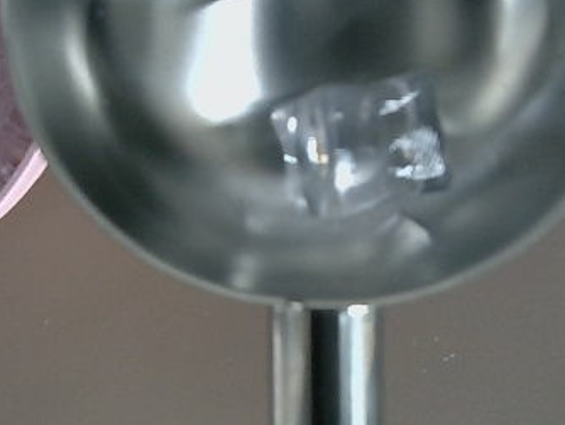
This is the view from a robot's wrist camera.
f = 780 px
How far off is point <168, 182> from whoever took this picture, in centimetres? 12.1cm.
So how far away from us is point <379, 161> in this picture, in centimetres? 12.0cm.
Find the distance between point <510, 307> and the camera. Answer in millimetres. 336mm.
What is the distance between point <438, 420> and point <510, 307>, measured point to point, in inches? 2.3in.
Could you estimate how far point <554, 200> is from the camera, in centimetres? 11.8cm.
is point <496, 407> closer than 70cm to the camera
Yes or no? Yes.
